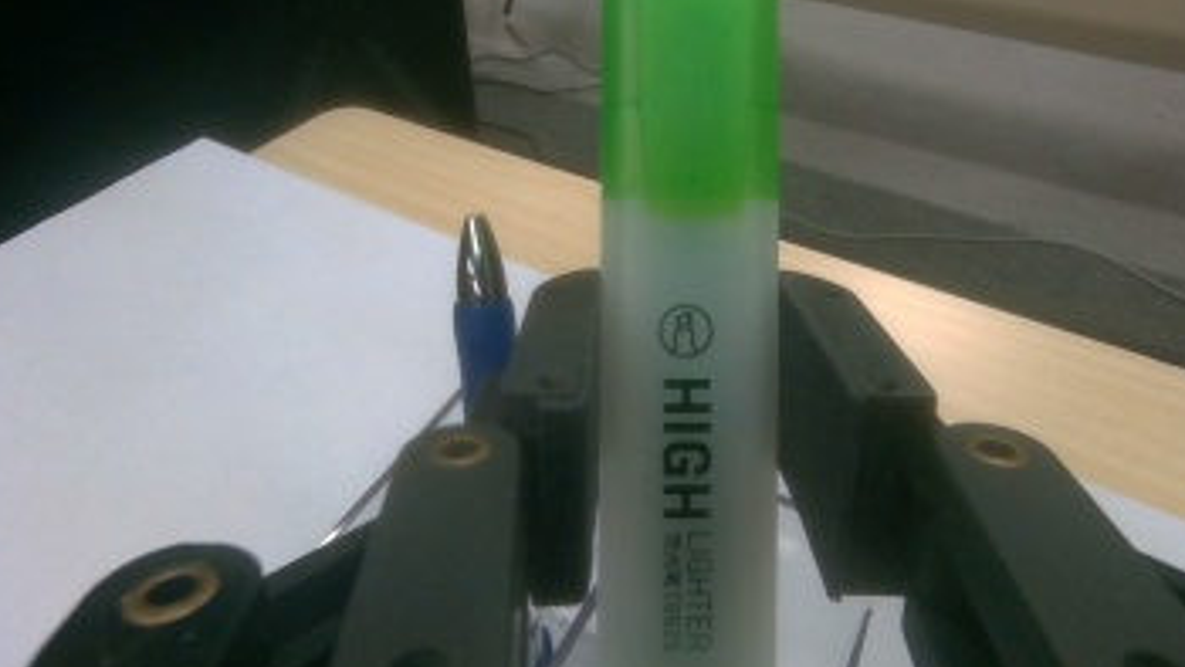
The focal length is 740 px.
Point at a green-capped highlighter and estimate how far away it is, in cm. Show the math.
Position in the image: (685, 296)
Edges: (600, 294), (777, 294)
Apparent size = 777 - 600 = 177 px
Real size ≈ 2.0 cm
Depth = focal length · real size / apparent size = 740 · 2.0 / 177 = 8.4 cm
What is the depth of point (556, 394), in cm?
6.6
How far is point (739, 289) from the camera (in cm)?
8.0
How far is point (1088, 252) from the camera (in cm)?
138.9
